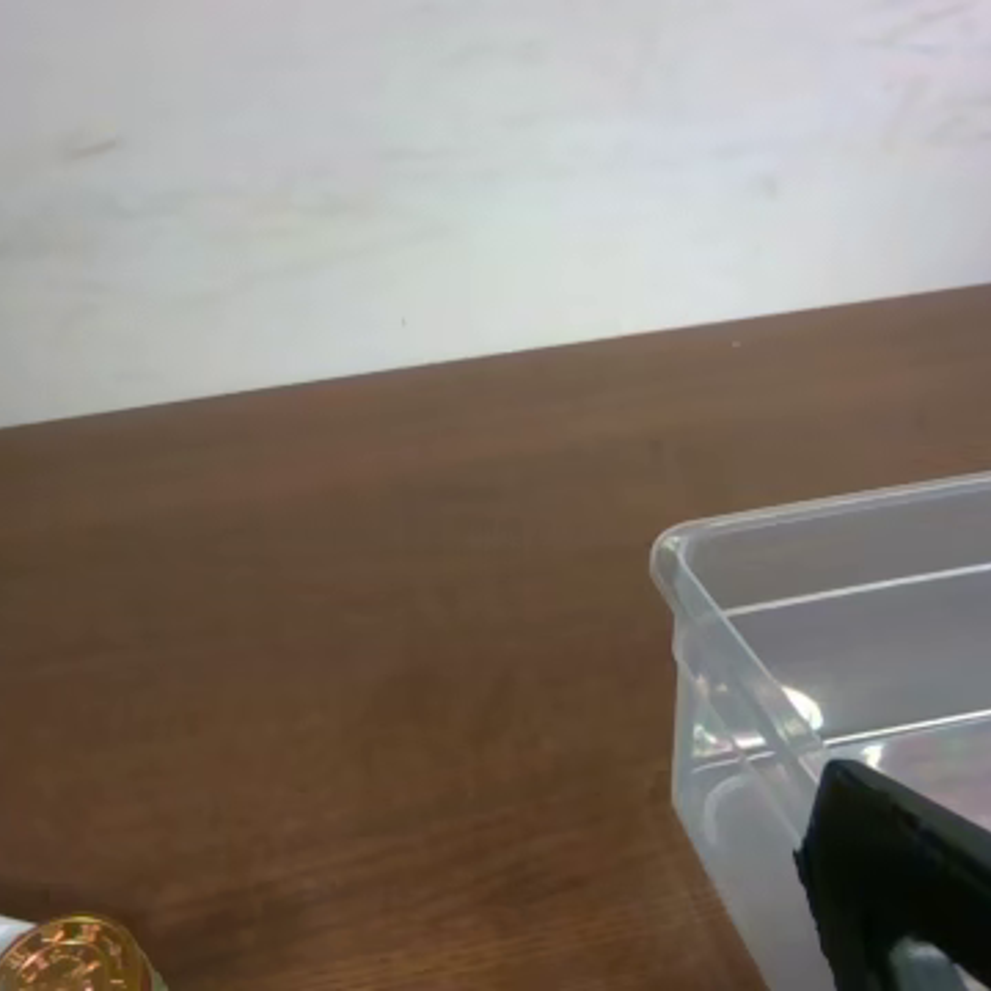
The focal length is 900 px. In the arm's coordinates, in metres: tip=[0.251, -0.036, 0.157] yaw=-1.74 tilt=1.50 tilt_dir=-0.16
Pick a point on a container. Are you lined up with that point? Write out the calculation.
Container: pixel (981, 631)
Spot straight below the gripper: below the image
Error right in the image: about 0.192 m
Error up in the image: about 0.171 m
Image right, in the arm's axes = (cos(yaw), sin(yaw)) = (cos(-1.74), sin(-1.74)) = (-0.168, -0.986)
Image up, in the arm's axes = (-sin(yaw), cos(yaw)) = (0.986, -0.168)
Move = error right * image right + error up * image up = 0.192 * (-0.168, -0.986) + 0.171 * (0.986, -0.168) = (0.136, -0.218) m
Target = tip + move = (0.251, -0.036) + (0.136, -0.218) = (0.387, -0.254) m
Length of the move = sqrt(0.136^2 + (-0.218)^2) = 0.257 m
Lined up (within 0.02 m)? 0.257 >= 0.02, so no
